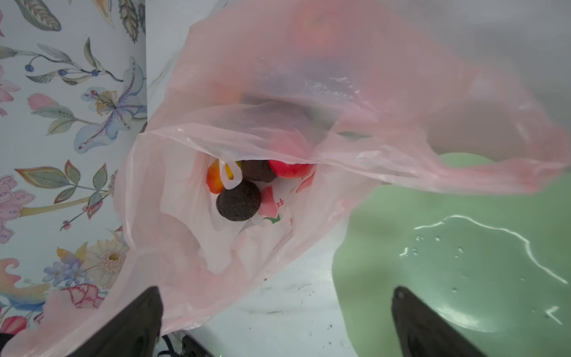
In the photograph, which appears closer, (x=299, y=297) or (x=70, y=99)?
(x=299, y=297)

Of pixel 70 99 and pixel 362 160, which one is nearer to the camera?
pixel 362 160

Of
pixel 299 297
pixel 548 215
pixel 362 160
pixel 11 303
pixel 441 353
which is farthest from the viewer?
pixel 11 303

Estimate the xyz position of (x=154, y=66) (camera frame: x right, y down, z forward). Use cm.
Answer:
(-30.0, -23.8, 51.2)

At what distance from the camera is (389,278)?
274 mm

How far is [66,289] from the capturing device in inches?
20.78

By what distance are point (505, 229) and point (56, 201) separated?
0.735 metres

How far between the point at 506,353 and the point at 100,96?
76.0cm

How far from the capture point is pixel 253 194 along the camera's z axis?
339 mm

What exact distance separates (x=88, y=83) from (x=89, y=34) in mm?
98

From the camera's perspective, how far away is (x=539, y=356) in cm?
21.9

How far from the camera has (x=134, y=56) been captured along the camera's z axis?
556 mm

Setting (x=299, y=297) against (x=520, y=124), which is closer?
(x=520, y=124)

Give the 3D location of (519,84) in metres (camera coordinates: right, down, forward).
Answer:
(0.198, -0.075, 0.206)

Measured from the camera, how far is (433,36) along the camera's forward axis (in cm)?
23.3

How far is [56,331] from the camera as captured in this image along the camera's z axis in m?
0.148

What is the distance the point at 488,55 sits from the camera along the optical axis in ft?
0.701

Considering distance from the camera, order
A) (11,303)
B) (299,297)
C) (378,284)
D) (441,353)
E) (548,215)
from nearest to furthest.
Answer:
1. (441,353)
2. (548,215)
3. (378,284)
4. (299,297)
5. (11,303)

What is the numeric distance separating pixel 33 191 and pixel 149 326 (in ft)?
1.918

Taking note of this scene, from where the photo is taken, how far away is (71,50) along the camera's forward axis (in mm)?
458

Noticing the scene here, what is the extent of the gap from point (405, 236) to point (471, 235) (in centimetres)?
5.7

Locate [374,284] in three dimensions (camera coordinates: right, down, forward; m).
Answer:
(0.096, 0.107, 0.266)

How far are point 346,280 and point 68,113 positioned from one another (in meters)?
0.612
